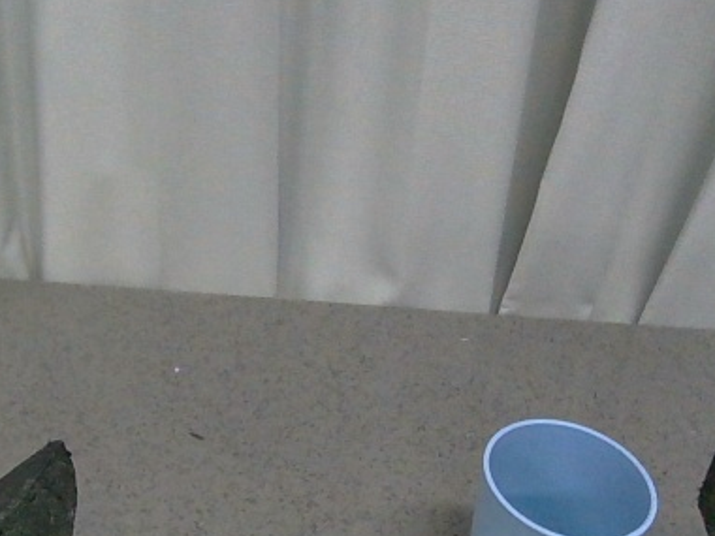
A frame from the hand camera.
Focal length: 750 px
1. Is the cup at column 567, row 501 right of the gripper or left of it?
right
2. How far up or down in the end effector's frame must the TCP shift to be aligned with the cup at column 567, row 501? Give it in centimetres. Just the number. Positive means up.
-20.3
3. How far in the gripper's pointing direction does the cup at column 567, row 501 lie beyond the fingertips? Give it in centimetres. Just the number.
21.9
